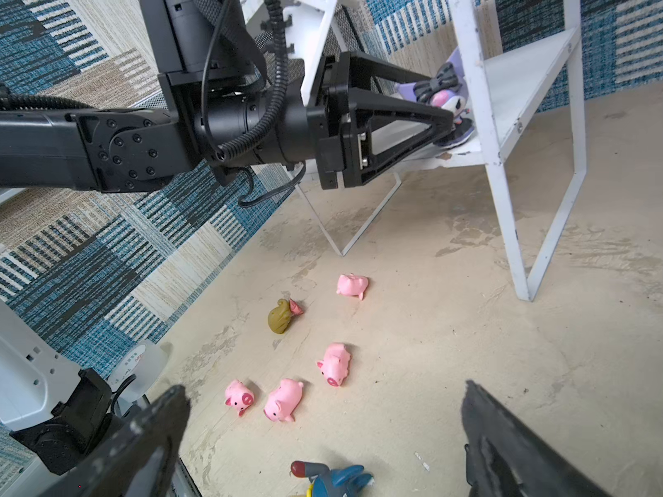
Measured left/right from the fingertips, the pink pig at (284,397) sits 4.4 centimetres left.
The along-axis distance from the fingertips to the pink pig at (284,397) works out to 15.1 centimetres.
